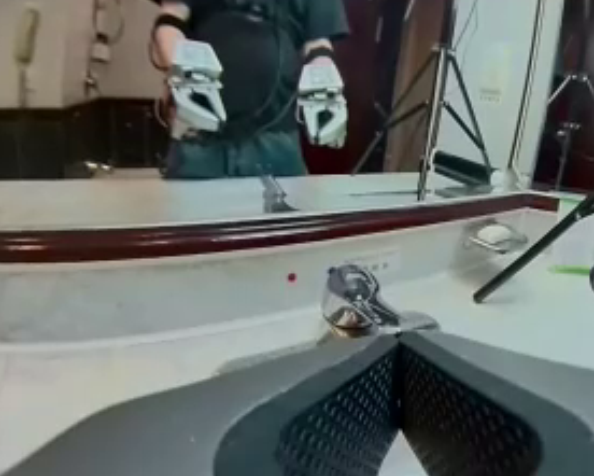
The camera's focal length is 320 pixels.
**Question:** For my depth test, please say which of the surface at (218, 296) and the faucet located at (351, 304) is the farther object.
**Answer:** surface at (218, 296)

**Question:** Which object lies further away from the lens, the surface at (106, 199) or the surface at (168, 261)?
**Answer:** surface at (106, 199)

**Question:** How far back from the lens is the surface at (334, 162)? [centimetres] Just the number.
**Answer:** 111.5

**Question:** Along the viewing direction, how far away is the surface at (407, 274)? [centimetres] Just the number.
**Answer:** 47.1

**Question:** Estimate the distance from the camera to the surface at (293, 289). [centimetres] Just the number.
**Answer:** 41.1

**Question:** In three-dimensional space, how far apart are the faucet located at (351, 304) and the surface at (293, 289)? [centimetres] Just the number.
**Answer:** 12.5

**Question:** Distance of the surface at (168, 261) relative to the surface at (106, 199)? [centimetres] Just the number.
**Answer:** 49.0

